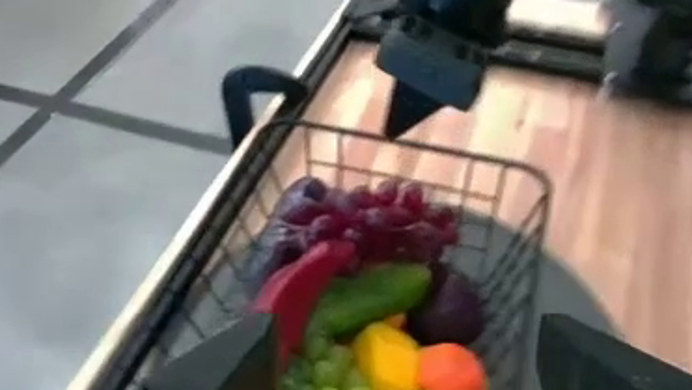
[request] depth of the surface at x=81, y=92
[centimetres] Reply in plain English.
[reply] The surface at x=81, y=92 lies at roughly 209.5 centimetres from the camera.
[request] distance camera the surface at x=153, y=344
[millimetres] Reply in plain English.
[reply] In camera coordinates, the surface at x=153, y=344 has a depth of 480 millimetres.
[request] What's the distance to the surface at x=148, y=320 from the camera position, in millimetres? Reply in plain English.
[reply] The range from the camera to the surface at x=148, y=320 is 497 millimetres.
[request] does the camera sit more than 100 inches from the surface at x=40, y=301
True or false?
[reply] False.
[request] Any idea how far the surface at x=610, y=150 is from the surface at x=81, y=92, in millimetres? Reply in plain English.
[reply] The surface at x=81, y=92 lies at a distance from the surface at x=610, y=150 of about 1905 millimetres.
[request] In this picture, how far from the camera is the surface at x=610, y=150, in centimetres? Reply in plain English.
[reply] The surface at x=610, y=150 is at a depth of 62.1 centimetres.
